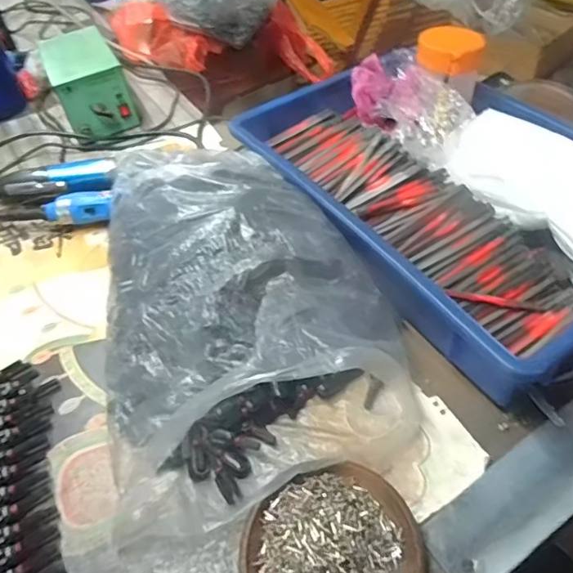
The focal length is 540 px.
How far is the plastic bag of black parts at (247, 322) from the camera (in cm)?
47.5
